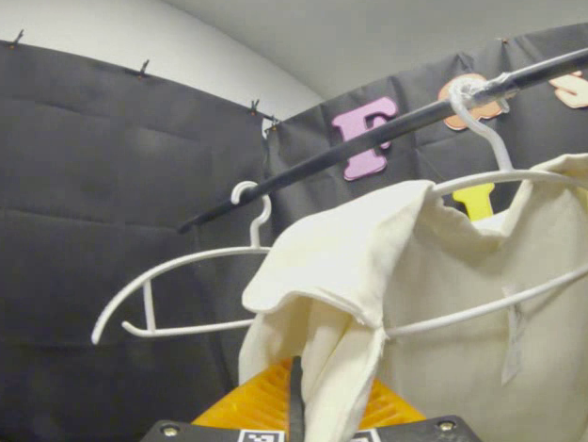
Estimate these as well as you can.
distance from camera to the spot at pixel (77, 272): 661 millimeters.
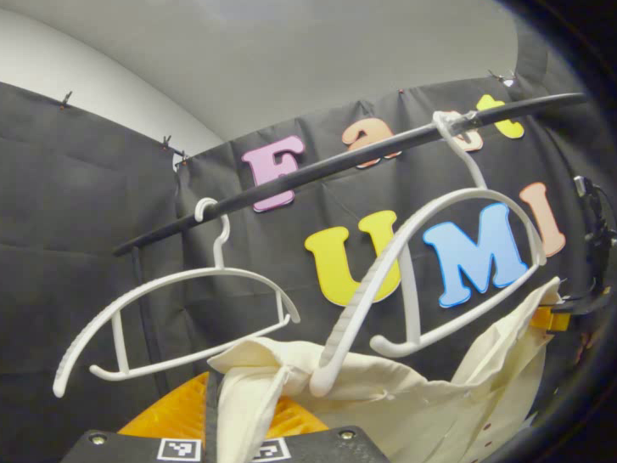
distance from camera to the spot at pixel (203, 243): 1039 millimeters.
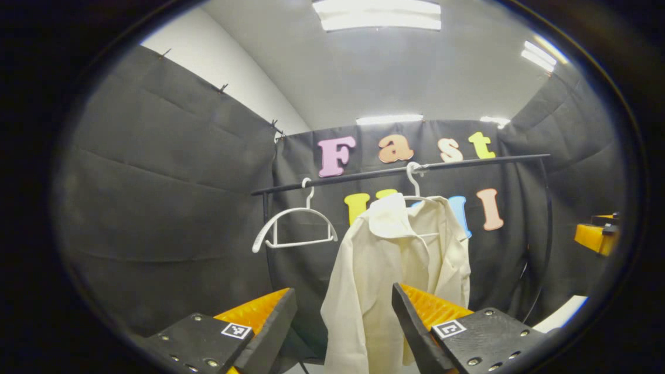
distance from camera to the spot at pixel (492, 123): 963 millimeters.
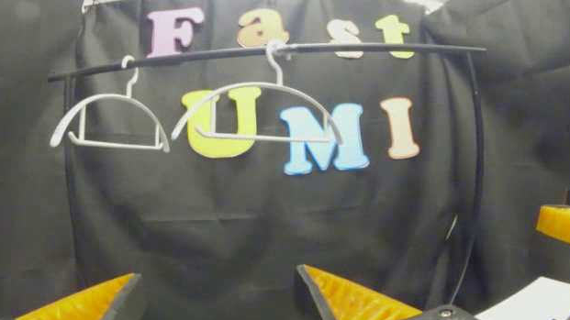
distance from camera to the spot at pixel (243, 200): 1110 millimeters.
